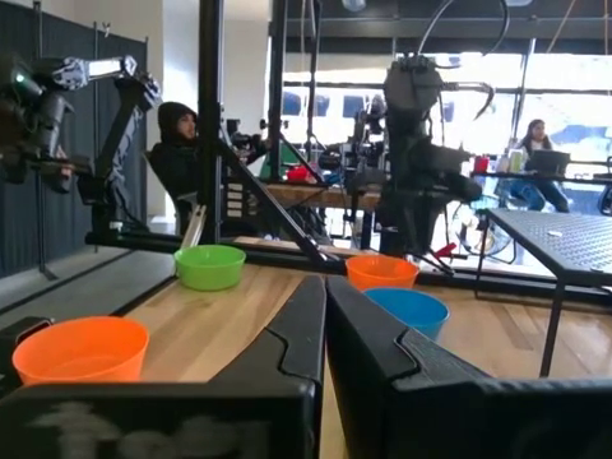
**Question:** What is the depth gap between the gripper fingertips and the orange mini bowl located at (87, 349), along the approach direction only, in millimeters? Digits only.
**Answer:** 268

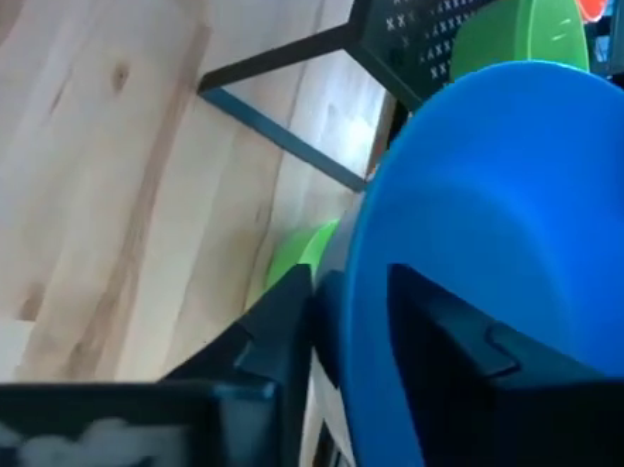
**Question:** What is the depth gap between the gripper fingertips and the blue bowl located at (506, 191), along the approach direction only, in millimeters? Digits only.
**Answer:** 36

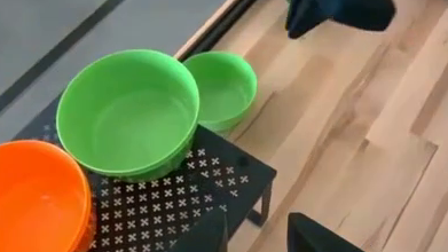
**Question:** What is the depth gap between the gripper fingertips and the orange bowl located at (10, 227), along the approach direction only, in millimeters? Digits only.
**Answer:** 174

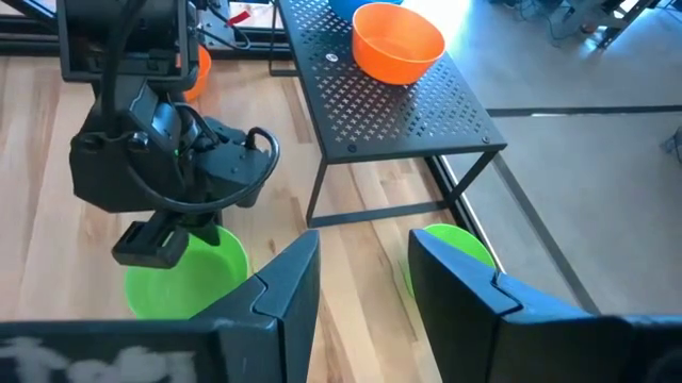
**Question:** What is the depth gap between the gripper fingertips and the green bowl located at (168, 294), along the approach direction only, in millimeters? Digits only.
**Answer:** 217

